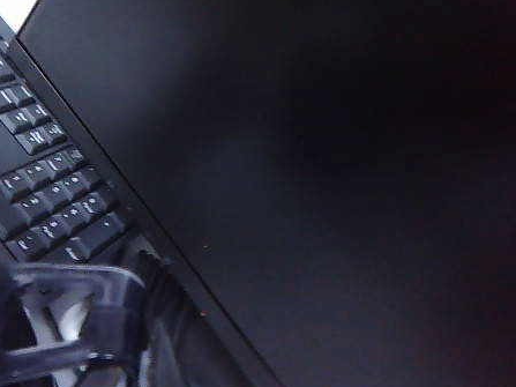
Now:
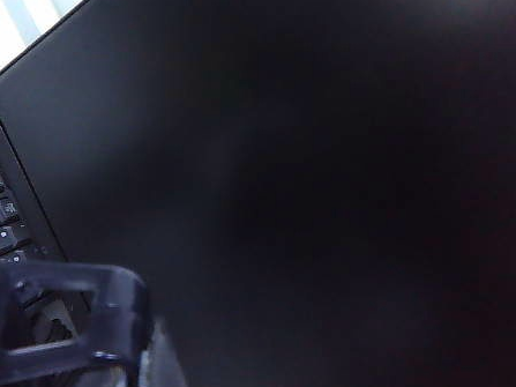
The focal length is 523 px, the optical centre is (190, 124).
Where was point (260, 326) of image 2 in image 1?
[341, 216]
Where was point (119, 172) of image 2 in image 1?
[164, 90]
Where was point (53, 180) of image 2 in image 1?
[103, 114]
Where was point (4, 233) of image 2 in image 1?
[75, 179]
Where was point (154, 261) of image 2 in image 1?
[218, 173]
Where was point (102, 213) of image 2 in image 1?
[156, 135]
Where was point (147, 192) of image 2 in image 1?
[196, 103]
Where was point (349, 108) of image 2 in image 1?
out of view
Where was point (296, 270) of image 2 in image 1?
[369, 149]
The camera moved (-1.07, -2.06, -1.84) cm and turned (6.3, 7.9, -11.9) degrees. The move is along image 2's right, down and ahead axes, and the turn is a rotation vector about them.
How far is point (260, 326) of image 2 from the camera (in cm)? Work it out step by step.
Match in image 1: (341, 216)
Lens distortion: small
With the camera's turn undone = (341, 216) rotated by (-6.3, -7.9, 11.9) degrees = (241, 295)
Shift in y = 295 - 326 = -31 px
Pixels from centre = 295 - 124 = 171 px
Depth = (focal length · move down - pixels from centre · move ahead) / shift = (523 · (-2.06) - 171 · (-1.84)) / (-31) = (-1077.38 - (-314.64)) / (-31) = -762.74 / (-31) = 24.6 cm
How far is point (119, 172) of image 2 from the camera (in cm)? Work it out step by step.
Match in image 1: (164, 90)
Lens distortion: small
With the camera's turn undone = (164, 90) rotated by (-6.3, -7.9, 11.9) degrees = (93, 135)
Shift in y = 135 - 172 = -37 px
Pixels from centre = 135 - 124 = 11 px
Depth = (focal length · move down - pixels from centre · move ahead) / shift = (523 · (-2.06) - 11 · (-1.84)) / (-37) = (-1077.38 - (-20.24)) / (-37) = -1057.14 / (-37) = 28.6 cm
